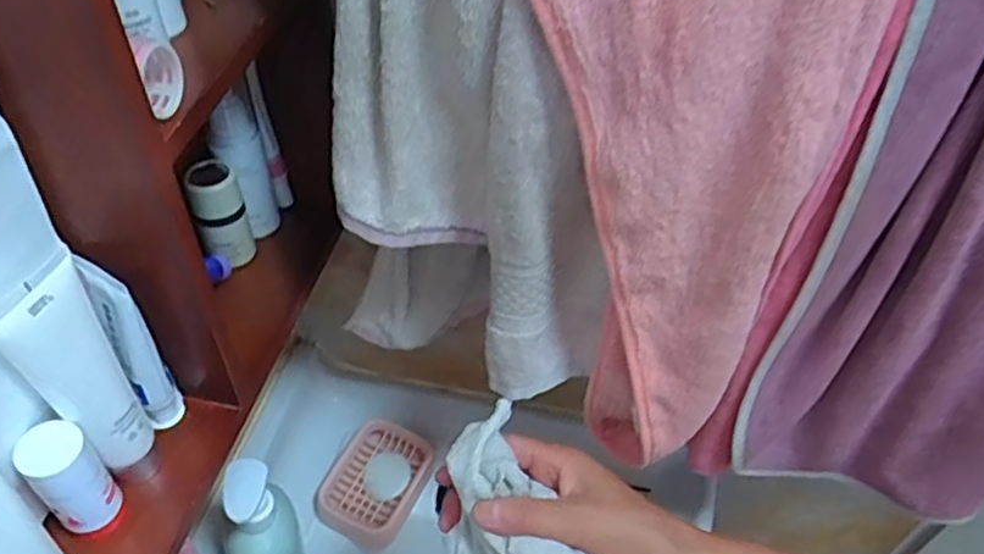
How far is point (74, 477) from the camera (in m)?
0.410
